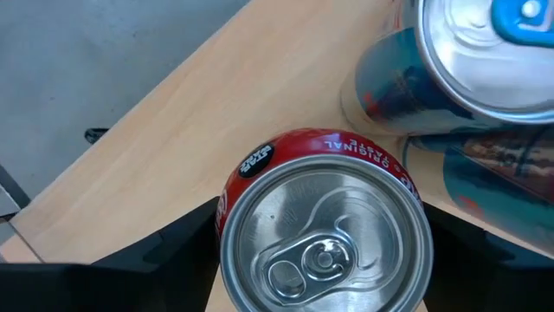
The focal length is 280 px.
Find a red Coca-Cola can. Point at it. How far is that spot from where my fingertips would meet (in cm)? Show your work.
Where the fingertips would meet: at (305, 207), depth ~ 11.0 cm
Red Coca-Cola can: at (322, 227), depth ~ 7.3 cm
Ahead = object depth - fingertip depth = 7.3 - 11.0 = -3.7 cm
Right of the fingertips ~ 0.1 cm
Down from the fingertips ~ -0.1 cm
Distance = sqrt(ahead**2 + right**2 + down**2) = sqrt((-3.7)**2 + 0.1**2 + (-0.1)**2) = 3.7 cm
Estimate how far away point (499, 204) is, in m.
0.100
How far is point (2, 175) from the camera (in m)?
1.236
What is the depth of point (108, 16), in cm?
116.0
